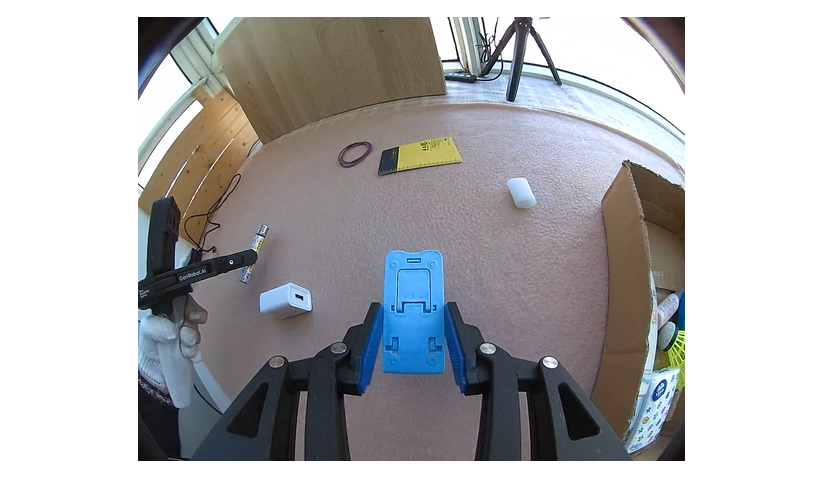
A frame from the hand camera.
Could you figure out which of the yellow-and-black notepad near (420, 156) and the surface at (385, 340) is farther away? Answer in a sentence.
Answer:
Measured from the camera, the farther of the yellow-and-black notepad near (420, 156) and the surface at (385, 340) is the yellow-and-black notepad near (420, 156).
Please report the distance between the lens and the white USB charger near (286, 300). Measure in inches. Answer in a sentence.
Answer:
The picture puts the white USB charger near (286, 300) at a depth of 6.3 inches.
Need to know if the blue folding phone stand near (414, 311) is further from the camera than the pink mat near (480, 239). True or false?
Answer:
false
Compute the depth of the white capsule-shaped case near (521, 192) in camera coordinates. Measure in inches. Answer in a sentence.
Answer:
The white capsule-shaped case near (521, 192) is at a depth of 6.5 inches.
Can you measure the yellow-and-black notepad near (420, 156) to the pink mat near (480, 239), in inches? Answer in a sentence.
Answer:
The direct distance between the yellow-and-black notepad near (420, 156) and the pink mat near (480, 239) works out to 5.0 inches.
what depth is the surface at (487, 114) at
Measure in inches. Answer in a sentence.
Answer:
From the viewpoint of this photo, the surface at (487, 114) is 9.4 inches away.
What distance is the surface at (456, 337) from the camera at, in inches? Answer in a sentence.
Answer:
In this image, the depth of the surface at (456, 337) is roughly 3.4 inches.
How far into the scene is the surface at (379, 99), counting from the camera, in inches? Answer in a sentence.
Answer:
The surface at (379, 99) has a depth from the camera of 12.7 inches.
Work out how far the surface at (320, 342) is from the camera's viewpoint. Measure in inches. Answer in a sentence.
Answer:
Measured from the camera, the surface at (320, 342) is 6.8 inches away.
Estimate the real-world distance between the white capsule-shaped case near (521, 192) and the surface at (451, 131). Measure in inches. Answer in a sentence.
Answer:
The white capsule-shaped case near (521, 192) and the surface at (451, 131) are 5.3 inches apart.
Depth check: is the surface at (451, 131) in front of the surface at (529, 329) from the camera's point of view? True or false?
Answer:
false
